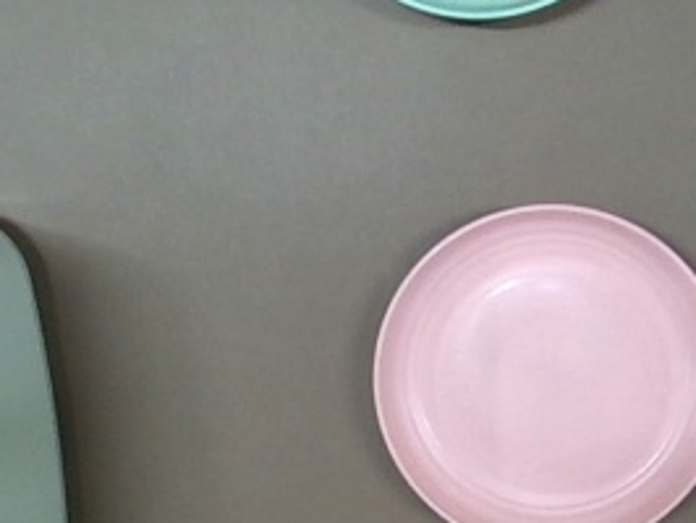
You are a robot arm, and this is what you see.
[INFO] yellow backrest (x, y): No yellow backrest in view.
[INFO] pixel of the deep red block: Not in the image.
